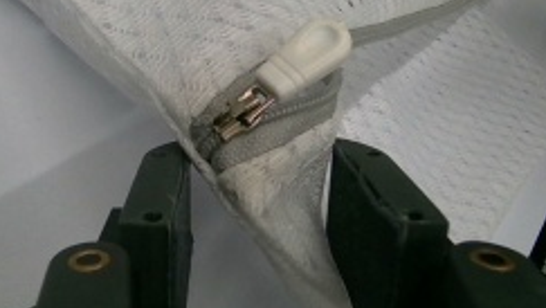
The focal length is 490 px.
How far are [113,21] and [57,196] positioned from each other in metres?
0.04

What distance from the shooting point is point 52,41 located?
4.81 inches

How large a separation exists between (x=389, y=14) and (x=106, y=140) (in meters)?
0.12

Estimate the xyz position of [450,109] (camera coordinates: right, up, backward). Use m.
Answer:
(0.066, 0.017, -0.193)

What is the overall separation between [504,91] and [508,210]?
60mm

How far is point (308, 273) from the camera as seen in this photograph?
91 millimetres

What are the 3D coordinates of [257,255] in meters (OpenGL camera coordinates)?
(-0.004, -0.025, -0.123)

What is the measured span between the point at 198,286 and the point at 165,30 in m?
0.06

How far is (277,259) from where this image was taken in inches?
3.57

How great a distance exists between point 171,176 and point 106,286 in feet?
0.09

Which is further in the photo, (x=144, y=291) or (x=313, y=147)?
(x=313, y=147)

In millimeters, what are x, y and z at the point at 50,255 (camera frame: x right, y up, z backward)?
(-47, -21, -98)

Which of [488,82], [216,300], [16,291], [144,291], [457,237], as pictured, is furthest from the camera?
[488,82]

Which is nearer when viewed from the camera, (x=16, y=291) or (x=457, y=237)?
(x=16, y=291)

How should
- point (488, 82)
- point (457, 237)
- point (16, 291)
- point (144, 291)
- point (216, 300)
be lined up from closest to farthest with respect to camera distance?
1. point (144, 291)
2. point (16, 291)
3. point (216, 300)
4. point (457, 237)
5. point (488, 82)

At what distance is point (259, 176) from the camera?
0.298 feet

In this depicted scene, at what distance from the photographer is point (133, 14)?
0.327 ft

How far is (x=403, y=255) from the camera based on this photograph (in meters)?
0.07

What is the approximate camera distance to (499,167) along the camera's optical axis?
190mm

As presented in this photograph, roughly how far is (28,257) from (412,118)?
13.4 cm

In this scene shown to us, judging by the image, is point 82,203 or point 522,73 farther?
point 522,73

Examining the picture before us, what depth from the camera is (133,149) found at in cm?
11.9

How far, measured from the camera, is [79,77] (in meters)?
0.12
